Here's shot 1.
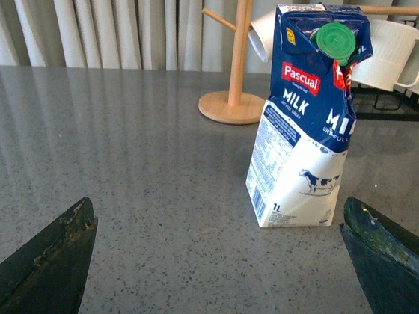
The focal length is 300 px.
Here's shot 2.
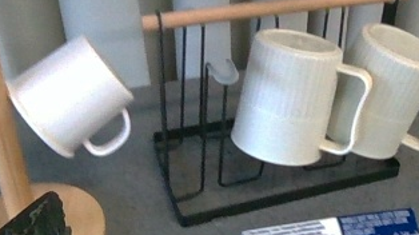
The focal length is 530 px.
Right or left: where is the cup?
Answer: left
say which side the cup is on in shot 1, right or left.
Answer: right
